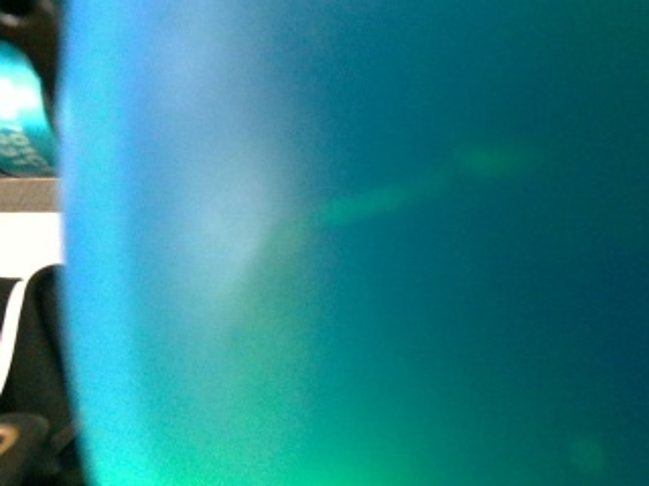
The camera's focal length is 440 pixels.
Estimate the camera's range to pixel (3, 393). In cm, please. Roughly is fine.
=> 32
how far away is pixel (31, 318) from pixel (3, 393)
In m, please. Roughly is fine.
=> 0.06
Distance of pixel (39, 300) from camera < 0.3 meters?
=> no
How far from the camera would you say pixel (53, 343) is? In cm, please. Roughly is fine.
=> 35
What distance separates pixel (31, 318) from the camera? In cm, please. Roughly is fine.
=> 35
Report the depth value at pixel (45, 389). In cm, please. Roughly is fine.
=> 33
